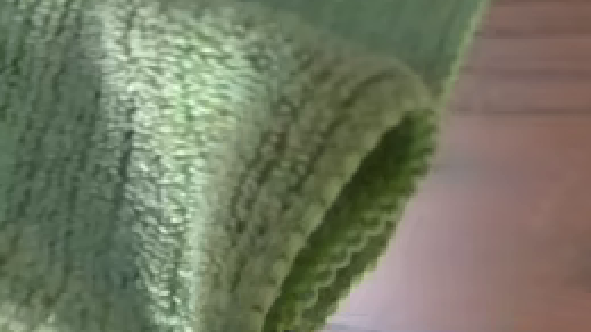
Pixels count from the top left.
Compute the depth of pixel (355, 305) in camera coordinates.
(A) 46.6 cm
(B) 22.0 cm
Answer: B
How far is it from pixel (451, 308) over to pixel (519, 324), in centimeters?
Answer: 1.9 cm
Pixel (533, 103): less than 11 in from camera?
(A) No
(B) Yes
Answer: B
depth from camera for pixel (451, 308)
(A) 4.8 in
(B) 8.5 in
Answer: B
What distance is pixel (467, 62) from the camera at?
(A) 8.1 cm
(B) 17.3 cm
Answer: B
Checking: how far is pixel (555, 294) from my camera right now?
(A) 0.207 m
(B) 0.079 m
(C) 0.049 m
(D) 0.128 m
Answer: A
